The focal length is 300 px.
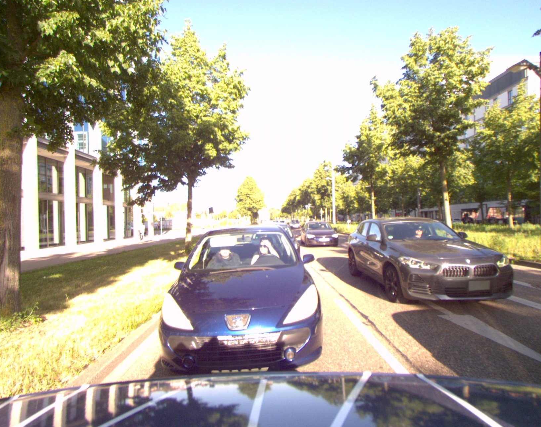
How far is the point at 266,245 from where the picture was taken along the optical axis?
14.3 feet

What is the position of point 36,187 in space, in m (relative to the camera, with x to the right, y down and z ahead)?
(-14.70, -1.61, 18.65)

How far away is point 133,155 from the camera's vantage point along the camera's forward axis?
13.7m

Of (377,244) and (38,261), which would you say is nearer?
(377,244)

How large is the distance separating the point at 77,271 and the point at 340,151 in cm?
2031

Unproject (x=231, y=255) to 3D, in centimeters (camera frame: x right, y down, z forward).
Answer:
(-57, 61, 436)

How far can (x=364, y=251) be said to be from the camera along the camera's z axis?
22.2 ft

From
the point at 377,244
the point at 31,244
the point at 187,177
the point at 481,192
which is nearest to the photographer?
the point at 377,244

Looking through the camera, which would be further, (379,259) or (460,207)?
(460,207)

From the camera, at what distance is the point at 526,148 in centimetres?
2256

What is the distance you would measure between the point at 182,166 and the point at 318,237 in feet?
26.0

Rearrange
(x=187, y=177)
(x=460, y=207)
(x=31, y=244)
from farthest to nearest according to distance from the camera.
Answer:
(x=460, y=207), (x=31, y=244), (x=187, y=177)

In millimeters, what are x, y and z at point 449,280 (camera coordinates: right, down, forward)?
(2736, 1030, 4603)

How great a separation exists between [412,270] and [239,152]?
32.6ft

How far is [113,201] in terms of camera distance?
104 ft

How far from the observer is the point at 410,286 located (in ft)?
14.9

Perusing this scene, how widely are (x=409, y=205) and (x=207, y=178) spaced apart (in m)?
60.0

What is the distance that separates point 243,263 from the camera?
5.63 meters

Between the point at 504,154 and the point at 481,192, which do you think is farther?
the point at 481,192

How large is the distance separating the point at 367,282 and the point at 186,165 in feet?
35.1

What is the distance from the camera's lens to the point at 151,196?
14105 millimetres

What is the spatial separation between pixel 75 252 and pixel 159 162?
9213 millimetres

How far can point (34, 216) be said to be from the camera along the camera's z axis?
60.4 ft
